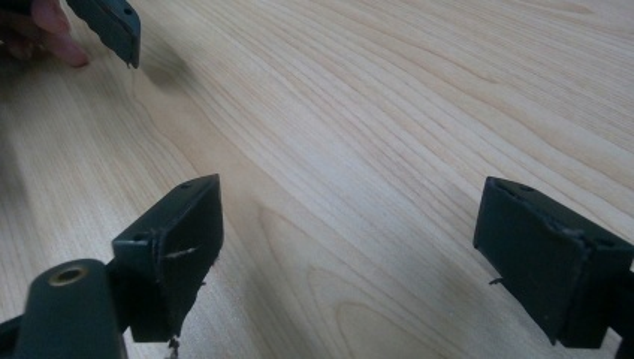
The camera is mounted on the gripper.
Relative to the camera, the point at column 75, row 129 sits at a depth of 158 millimetres.
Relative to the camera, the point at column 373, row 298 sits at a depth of 107 millimetres.
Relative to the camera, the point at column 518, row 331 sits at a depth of 99 millimetres.
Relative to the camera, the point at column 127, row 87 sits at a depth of 173 millimetres.
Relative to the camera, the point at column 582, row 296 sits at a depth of 62 millimetres.
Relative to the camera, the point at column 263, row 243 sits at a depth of 120 millimetres.
